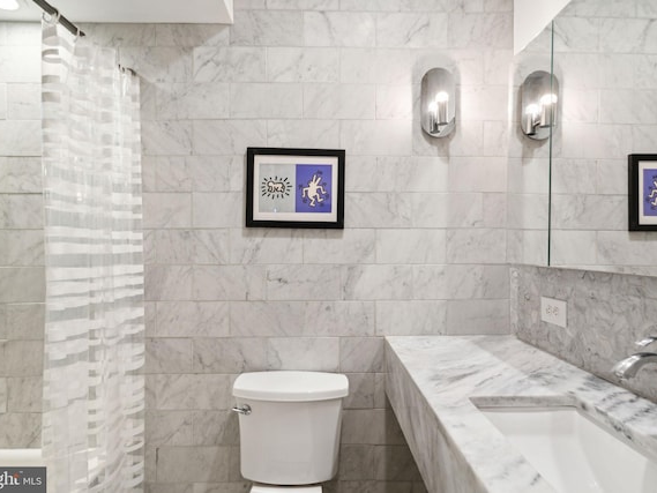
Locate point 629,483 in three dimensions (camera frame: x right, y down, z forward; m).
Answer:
(0.65, 0.51, 1.02)

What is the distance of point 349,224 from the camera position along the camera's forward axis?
82.2 inches

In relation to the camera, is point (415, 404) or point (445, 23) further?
point (445, 23)

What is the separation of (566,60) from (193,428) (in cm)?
204

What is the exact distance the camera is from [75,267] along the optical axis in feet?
4.95

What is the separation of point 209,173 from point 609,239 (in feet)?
5.06

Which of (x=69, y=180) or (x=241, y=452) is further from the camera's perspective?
(x=241, y=452)

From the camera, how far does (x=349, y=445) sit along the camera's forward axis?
2085 millimetres

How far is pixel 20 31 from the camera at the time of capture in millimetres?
2084

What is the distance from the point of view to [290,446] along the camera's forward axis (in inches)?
71.5

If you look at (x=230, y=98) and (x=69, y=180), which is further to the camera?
(x=230, y=98)

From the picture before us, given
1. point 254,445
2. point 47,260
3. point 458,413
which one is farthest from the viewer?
point 254,445

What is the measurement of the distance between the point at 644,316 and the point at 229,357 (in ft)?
5.09

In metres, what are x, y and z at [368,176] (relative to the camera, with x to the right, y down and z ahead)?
(0.18, -0.31, 2.09)

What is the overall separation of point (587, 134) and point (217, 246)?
1.47 metres

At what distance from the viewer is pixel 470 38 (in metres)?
2.10

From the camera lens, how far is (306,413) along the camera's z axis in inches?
71.8

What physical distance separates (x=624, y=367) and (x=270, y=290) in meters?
1.41

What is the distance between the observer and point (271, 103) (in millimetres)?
2078

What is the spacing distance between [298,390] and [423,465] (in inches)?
24.1

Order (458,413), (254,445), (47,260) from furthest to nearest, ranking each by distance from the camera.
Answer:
(254,445) → (47,260) → (458,413)

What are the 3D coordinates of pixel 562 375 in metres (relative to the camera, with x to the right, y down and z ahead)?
(0.74, 0.41, 1.48)

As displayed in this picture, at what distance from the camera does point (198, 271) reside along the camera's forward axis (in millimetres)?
2086
